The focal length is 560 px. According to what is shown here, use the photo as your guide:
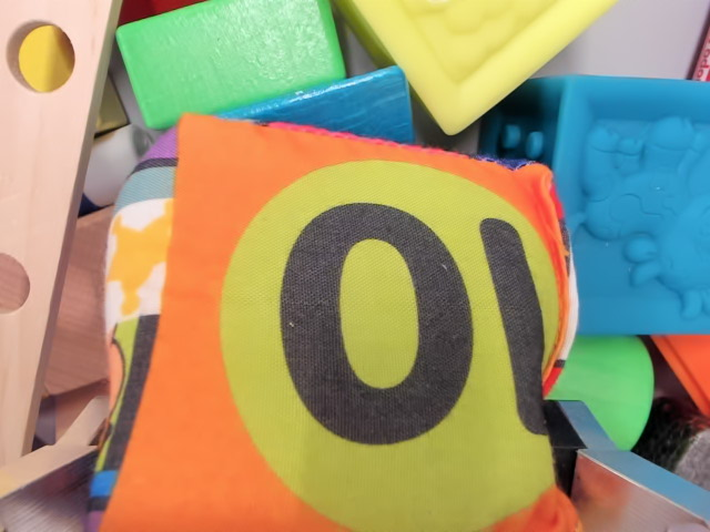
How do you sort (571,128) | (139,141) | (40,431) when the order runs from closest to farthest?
(571,128), (139,141), (40,431)

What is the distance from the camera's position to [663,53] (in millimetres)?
163

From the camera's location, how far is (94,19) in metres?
0.117

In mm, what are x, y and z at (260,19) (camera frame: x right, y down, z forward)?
(-21, -52, 117)

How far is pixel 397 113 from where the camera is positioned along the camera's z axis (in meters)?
0.112

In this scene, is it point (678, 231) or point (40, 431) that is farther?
point (40, 431)

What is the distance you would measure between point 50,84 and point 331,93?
77 millimetres

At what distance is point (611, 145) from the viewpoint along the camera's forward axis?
11.9cm

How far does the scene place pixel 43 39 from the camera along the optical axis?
13.5 cm

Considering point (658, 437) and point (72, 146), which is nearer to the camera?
point (72, 146)

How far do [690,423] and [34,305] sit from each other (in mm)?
166

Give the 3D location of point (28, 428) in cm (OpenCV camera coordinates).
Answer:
(-7.8, 3.8, 13.2)

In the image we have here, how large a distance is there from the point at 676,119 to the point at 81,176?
0.128 meters

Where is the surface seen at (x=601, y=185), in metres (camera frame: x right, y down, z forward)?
(0.051, -0.018, 0.121)

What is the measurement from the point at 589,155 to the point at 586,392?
0.218ft

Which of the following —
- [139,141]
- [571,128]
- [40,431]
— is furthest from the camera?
[40,431]

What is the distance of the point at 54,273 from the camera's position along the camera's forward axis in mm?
125

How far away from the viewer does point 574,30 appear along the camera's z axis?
0.118 m

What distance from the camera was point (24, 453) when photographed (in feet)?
0.439

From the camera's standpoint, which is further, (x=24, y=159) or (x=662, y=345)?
(x=662, y=345)

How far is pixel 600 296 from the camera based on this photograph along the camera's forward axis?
128mm

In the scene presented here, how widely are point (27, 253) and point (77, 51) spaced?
4.5 cm

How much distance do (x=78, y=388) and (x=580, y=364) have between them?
15.0cm
